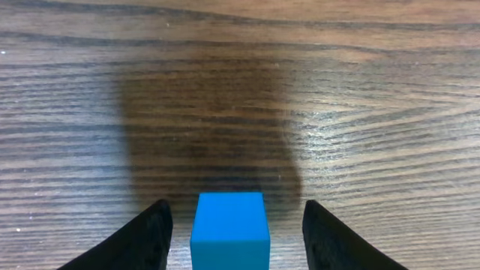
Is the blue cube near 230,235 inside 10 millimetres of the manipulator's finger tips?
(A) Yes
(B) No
(B)

